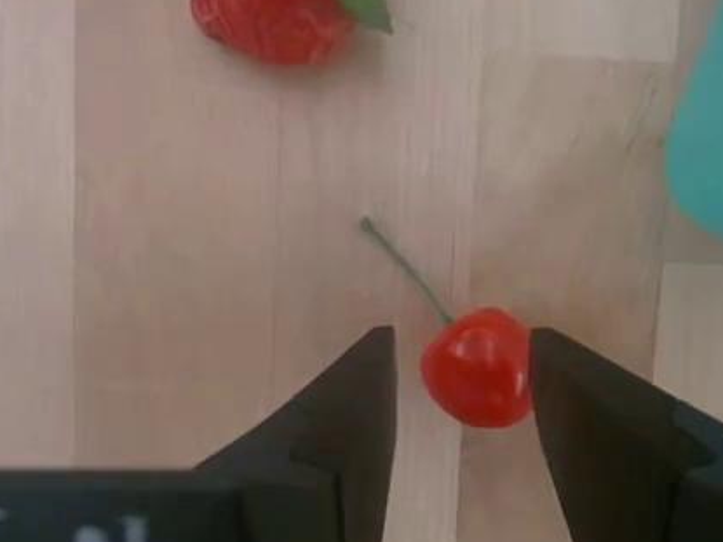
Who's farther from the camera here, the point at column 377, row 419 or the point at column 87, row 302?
point at column 87, row 302
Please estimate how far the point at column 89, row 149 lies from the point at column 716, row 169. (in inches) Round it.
5
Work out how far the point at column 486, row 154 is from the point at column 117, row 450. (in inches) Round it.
4
